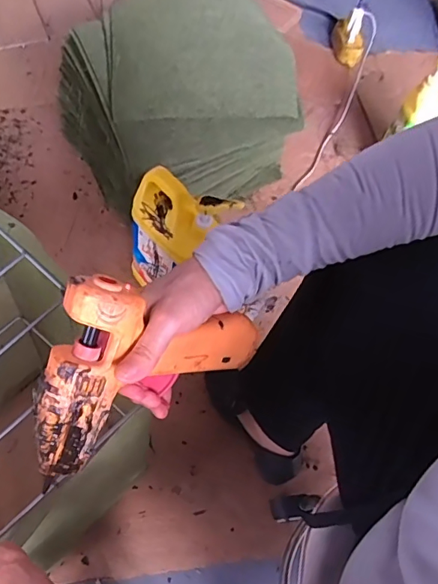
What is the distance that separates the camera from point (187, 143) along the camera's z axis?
0.90 m

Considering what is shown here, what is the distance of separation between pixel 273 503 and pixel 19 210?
0.77 metres

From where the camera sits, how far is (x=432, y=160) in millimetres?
382

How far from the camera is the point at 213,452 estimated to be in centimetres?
80.1

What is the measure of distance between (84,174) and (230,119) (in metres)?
0.33

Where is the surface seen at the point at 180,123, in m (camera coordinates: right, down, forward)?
(-0.084, -0.256, 0.900)

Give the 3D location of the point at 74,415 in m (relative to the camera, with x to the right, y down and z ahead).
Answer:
(-0.107, 0.093, 0.317)

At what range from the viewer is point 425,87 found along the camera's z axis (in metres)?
1.01

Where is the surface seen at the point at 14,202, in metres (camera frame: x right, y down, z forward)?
(-0.443, -0.166, 1.012)

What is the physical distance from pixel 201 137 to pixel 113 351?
0.66 metres

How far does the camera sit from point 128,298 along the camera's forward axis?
312 mm

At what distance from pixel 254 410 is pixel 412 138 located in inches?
18.11

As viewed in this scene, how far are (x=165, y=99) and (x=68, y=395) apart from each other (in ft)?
2.27

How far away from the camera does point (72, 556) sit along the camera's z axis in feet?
2.18

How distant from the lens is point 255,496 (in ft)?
2.53

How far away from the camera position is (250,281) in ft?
1.20

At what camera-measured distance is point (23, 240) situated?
1.572ft
